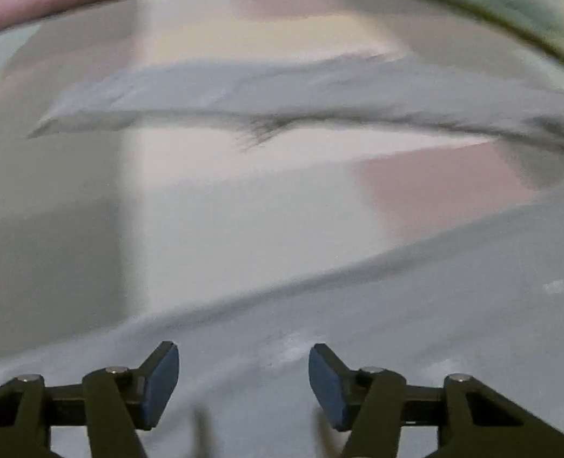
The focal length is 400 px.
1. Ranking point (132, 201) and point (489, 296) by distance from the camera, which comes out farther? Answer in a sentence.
The farther one is point (132, 201).
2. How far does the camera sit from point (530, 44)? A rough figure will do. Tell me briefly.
599 millimeters from the camera.
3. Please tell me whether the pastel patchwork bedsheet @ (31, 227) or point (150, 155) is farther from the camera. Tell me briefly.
Point (150, 155).
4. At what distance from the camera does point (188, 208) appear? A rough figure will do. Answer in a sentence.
The camera is 285 millimeters from point (188, 208).
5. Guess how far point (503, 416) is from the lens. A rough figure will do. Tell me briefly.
Roughly 72 millimeters.
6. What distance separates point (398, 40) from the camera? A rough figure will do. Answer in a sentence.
I'd say 528 millimeters.
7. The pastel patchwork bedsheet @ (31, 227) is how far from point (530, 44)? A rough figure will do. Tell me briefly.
About 824 millimeters.
